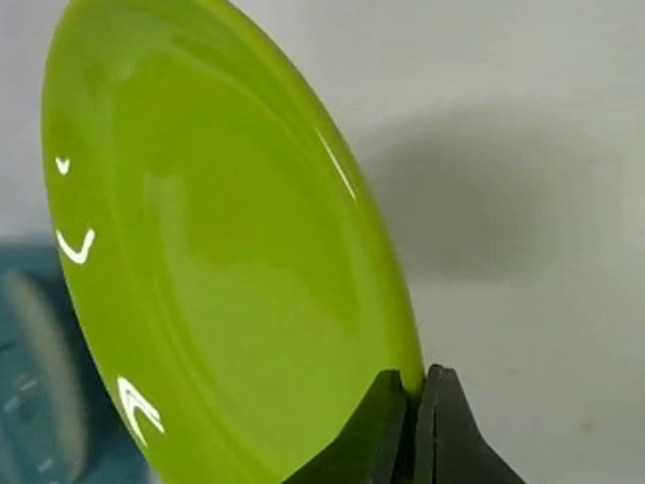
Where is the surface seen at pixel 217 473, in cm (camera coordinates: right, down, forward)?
(-2.9, 6.5, 22.3)

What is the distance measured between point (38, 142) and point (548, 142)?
0.412 meters

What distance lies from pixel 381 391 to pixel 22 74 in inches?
19.73

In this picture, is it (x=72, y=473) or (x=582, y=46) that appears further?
(x=72, y=473)

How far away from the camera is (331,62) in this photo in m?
0.323

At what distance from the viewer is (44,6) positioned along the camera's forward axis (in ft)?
1.696

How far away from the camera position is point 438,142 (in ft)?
0.933

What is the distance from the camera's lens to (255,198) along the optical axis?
7.42 inches

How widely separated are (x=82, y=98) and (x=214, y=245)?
53mm

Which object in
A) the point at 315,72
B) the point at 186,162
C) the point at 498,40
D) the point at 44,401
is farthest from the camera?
the point at 44,401

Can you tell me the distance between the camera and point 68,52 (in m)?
0.210

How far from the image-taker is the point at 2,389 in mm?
451

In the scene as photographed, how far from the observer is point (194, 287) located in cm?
22.0

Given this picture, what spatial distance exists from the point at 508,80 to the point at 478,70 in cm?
1.3

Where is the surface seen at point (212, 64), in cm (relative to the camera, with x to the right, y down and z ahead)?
(-2.4, -3.9, 18.1)

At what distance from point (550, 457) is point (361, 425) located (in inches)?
7.14

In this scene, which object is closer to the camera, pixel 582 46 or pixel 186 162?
pixel 186 162

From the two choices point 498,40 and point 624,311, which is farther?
point 498,40

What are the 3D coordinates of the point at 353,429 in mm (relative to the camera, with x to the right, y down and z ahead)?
(4, 26, 109)

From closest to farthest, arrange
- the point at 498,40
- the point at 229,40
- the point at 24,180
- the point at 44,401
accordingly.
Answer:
1. the point at 229,40
2. the point at 498,40
3. the point at 44,401
4. the point at 24,180

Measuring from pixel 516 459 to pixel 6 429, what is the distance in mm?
296

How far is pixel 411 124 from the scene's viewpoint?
29.4 centimetres

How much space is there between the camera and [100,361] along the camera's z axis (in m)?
0.248
